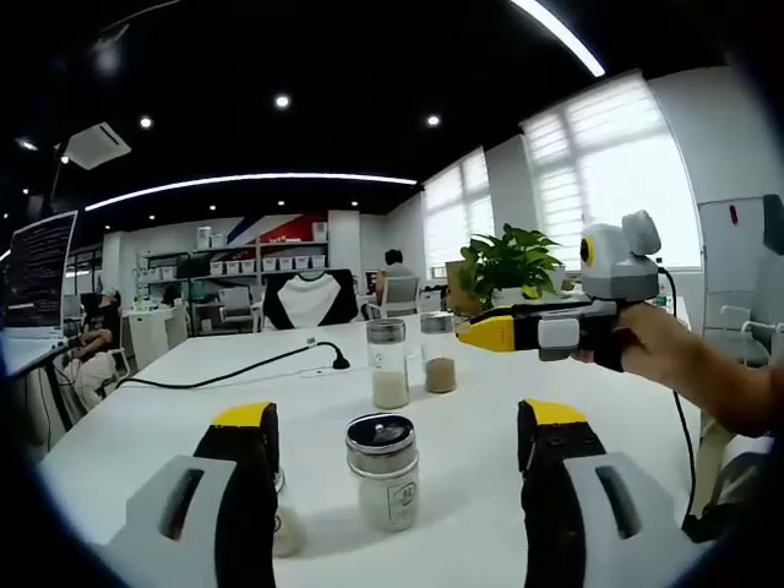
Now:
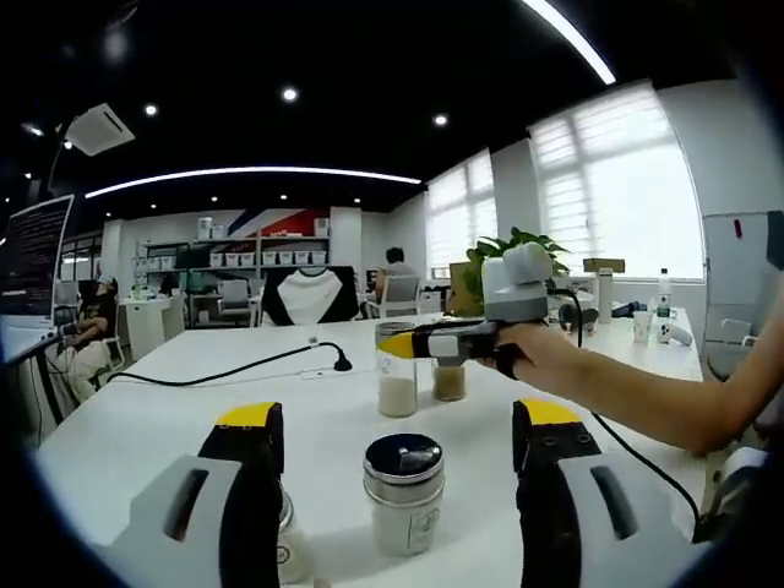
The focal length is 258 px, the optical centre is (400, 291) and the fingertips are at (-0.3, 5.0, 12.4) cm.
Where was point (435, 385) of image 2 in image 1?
[426, 378]
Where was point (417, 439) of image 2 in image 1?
[392, 416]
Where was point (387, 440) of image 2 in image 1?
[369, 420]
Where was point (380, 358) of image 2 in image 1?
[372, 354]
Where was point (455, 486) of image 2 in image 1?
[443, 471]
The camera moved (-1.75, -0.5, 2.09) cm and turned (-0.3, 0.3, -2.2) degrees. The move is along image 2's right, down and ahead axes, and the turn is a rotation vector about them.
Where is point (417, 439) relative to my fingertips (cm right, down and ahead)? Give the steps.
Match in image 1: (392, 416)
Lens distortion: too large to triangulate
Estimated depth ≈ 13.1 cm
Right of the camera ≈ 1.0 cm
Down from the camera ≈ 8.5 cm
Offset = (right, down, depth) − fingertips = (1.0, 8.5, 13.1) − (-0.3, 5.0, 12.4) = (1.3, 3.5, 0.7) cm
Between the fingers? no
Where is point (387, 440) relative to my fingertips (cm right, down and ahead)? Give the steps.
Match in image 1: (369, 420)
Lens distortion: too large to triangulate
Estimated depth ≈ 13.0 cm
Right of the camera ≈ -0.7 cm
Down from the camera ≈ 8.5 cm
Offset = (right, down, depth) − fingertips = (-0.7, 8.5, 13.0) − (-0.3, 5.0, 12.4) = (-0.4, 3.5, 0.6) cm
Between the fingers? no
